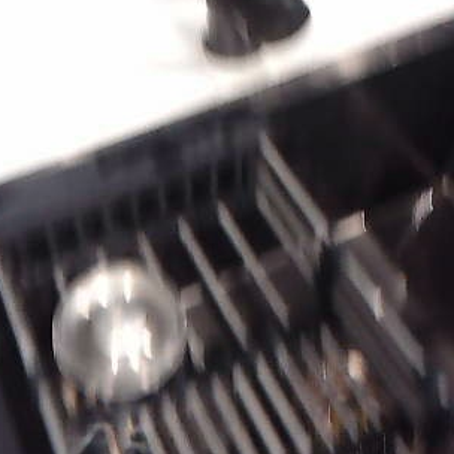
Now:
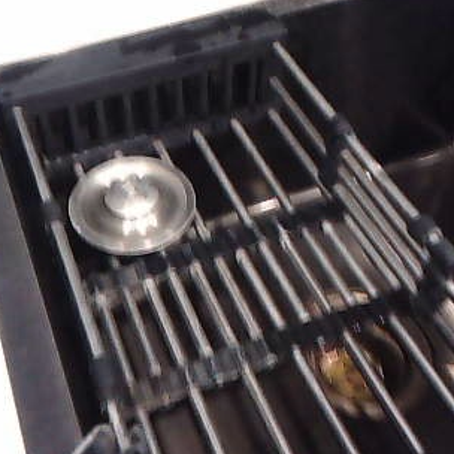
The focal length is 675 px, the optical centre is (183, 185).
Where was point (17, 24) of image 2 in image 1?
out of view
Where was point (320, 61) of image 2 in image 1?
[307, 139]
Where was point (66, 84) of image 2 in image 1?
[41, 213]
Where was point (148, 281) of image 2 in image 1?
[143, 422]
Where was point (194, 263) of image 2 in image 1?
[189, 400]
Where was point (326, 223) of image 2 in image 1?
[323, 340]
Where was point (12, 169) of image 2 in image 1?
out of view
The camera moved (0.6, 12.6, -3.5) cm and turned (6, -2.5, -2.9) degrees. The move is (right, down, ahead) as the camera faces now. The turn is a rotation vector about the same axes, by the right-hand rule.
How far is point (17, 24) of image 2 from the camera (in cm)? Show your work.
Same point in image 1: out of view, so can't triangulate
Depth ≈ 51.8 cm
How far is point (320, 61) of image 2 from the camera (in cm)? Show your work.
Same point in image 1: (307, 139)
Lens distortion: small
With the camera's turn undone = (307, 139) rotated by (-6, 2.5, 2.9) degrees = (338, 217)
Disparity in y = 217 − 61 = 156 px
Pixels from centre = 217 − 185 = 32 px
Depth = (focal length × move down − pixels from centre × move ahead) / disparity = (675 × 12.6 − 32 × (-3.5)) / 156 = (8505 − (-112)) / 156 = 8617 / 156 = 55.2 cm
